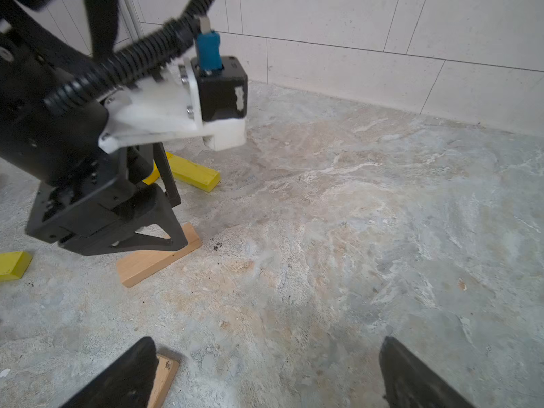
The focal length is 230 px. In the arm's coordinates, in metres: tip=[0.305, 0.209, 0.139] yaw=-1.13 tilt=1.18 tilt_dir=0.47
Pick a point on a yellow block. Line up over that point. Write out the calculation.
Yellow block: pixel (0, 267)
Spot straight below the gripper: (274, 389)
Offset right in the image ≈ -0.310 m
Offset up in the image ≈ 0.104 m
Image right, in the arm's axes = (cos(yaw), sin(yaw)) = (cos(-1.13), sin(-1.13)) = (0.427, -0.904)
Image up, in the arm's axes = (-sin(yaw), cos(yaw)) = (0.904, 0.427)
Move = offset right · image right + offset up · image up = -0.310 · (0.427, -0.904) + 0.104 · (0.904, 0.427) = (-0.038, 0.325) m
Goal = tip + move = (0.305, 0.209) + (-0.038, 0.325) = (0.267, 0.534) m
Length of the move = √((-0.038)² + 0.325²) = 0.327 m
Lined up before the move (within 0.02 m)? 0.327 ≥ 0.02, so no
